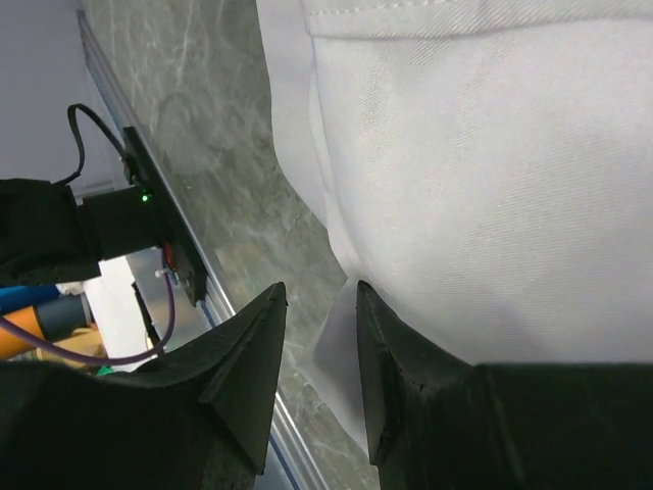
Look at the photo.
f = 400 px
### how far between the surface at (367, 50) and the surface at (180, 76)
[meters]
About 0.208 meters.

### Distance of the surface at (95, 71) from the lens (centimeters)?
About 51.7 centimeters.

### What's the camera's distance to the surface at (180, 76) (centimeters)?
About 25.8 centimeters.

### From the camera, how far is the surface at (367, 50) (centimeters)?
About 9.2 centimeters.

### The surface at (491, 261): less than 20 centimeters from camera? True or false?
True.

